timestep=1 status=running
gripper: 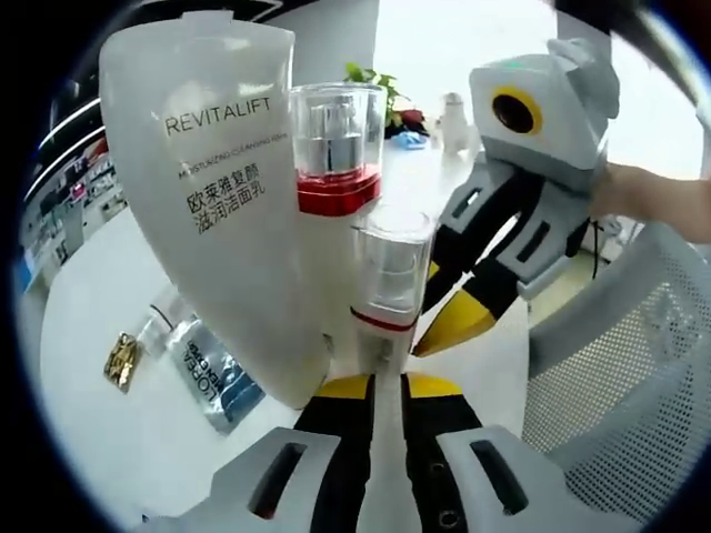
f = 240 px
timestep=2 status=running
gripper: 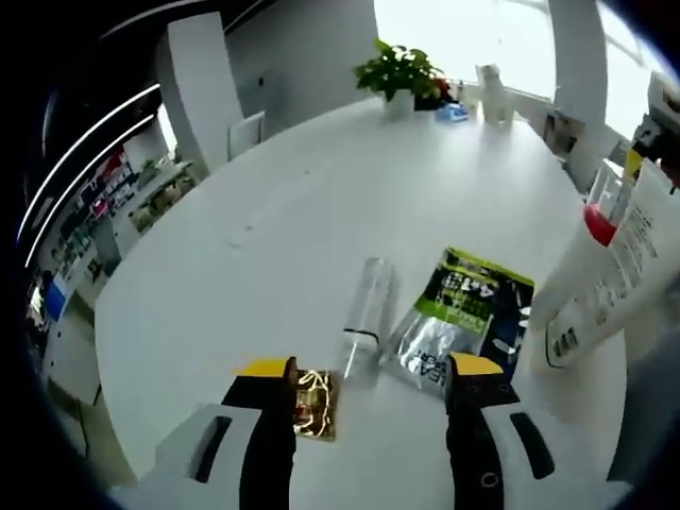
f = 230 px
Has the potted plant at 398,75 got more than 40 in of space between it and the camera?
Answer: no
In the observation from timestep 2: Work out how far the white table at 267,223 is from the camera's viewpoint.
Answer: Around 14.0 in.
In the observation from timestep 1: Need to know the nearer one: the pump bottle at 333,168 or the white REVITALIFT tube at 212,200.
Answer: The white REVITALIFT tube.
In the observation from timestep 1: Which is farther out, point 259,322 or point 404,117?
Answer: Point 404,117 is further.
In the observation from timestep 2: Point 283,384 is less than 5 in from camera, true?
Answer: yes
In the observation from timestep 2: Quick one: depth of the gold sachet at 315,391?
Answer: I'd estimate 6.6 in.
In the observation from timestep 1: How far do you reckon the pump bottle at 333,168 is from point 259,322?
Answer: Estimated: 2.3 in.
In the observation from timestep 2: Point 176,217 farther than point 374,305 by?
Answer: Point 176,217 is farther by 12.0 in.
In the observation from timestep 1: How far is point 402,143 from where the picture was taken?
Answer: About 31.2 in from the camera.
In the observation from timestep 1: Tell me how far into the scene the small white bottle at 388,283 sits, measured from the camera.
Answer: Looks like 3.1 in.
